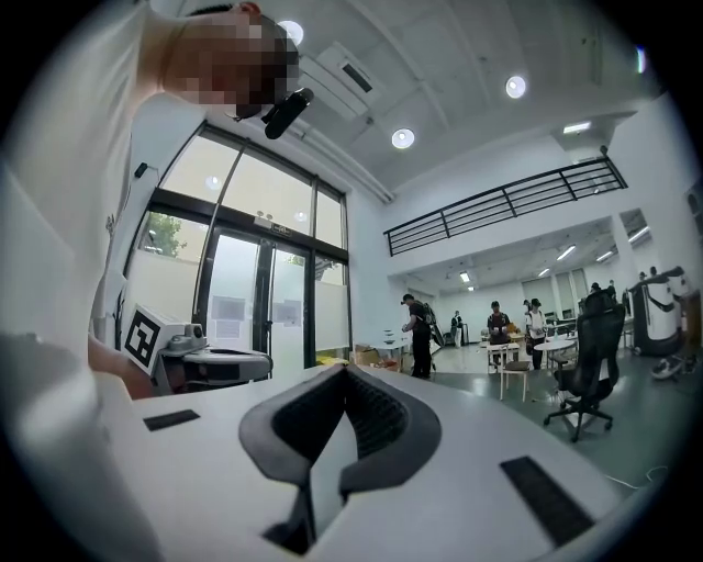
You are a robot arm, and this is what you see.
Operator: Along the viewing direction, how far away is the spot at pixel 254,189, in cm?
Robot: 235 centimetres
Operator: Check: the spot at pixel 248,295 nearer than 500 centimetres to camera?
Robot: yes
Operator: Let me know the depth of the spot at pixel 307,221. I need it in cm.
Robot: 309 centimetres
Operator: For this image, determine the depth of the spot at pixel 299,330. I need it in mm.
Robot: 2505 millimetres
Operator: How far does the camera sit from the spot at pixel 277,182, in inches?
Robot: 106 inches
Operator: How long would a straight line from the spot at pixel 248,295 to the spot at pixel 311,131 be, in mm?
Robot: 3331 millimetres
